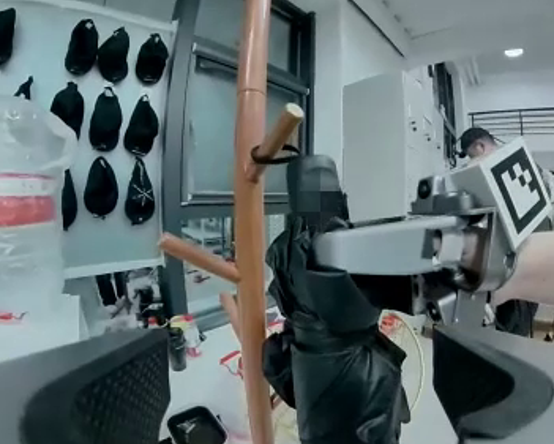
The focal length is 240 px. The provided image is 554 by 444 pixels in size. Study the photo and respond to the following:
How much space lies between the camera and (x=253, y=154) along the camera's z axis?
0.733ft

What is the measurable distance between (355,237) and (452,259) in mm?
68

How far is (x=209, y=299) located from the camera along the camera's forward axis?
141.3cm

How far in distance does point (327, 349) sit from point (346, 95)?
153.8 cm

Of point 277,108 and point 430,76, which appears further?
point 430,76

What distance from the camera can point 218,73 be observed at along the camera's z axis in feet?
3.91

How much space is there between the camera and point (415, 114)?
45.59 inches

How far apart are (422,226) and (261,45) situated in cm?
25.3

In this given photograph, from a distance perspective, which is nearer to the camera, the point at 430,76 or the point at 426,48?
the point at 426,48

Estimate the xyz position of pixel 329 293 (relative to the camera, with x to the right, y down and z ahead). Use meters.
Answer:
(0.034, 0.049, 0.155)

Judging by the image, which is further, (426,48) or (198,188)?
(426,48)

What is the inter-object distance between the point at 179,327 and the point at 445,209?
1.12m

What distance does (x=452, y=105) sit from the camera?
4.70 metres

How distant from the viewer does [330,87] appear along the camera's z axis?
1433 mm

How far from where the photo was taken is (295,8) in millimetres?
1410

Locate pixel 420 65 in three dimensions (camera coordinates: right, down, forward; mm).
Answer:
(1510, -1714, 1976)

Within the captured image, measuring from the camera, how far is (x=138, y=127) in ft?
3.16
